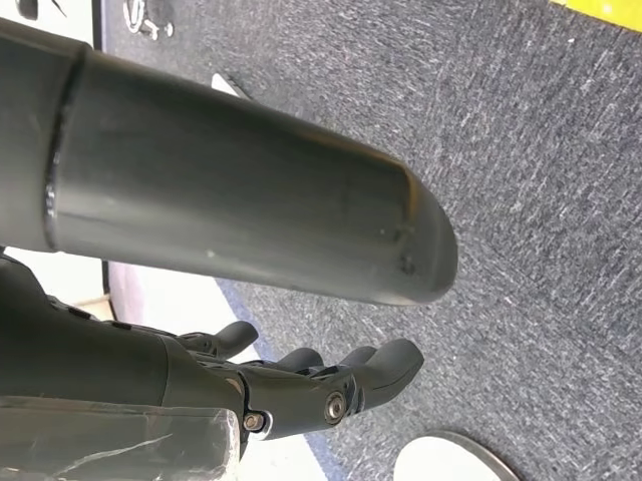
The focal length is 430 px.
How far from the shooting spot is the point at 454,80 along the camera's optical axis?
72.3cm

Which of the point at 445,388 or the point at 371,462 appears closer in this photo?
the point at 445,388

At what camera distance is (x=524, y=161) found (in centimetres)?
65.4

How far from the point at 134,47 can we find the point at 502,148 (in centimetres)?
186.0

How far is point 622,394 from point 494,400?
0.679 feet

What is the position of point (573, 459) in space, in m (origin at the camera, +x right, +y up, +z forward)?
(0.387, -0.337, 0.673)

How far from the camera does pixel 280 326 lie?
130.7 cm

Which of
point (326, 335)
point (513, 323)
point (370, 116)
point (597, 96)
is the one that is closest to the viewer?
point (597, 96)

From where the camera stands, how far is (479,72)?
685mm

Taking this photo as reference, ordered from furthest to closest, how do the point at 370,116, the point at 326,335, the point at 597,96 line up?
the point at 326,335
the point at 370,116
the point at 597,96

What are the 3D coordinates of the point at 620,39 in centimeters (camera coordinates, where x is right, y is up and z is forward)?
(36.2, 24.4, 54.1)

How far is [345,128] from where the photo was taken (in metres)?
0.944

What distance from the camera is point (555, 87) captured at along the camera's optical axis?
1.984 feet

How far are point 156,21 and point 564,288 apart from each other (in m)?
1.743

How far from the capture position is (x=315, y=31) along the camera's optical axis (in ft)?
3.188

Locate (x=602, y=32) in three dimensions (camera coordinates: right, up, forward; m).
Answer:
(0.349, 0.259, 0.554)

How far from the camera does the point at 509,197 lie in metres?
0.682

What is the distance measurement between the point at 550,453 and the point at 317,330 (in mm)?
601

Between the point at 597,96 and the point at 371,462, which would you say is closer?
the point at 597,96

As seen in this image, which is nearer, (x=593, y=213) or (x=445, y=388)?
(x=593, y=213)

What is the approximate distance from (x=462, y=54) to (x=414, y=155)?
0.186 m

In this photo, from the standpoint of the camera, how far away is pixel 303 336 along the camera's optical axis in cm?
121.4
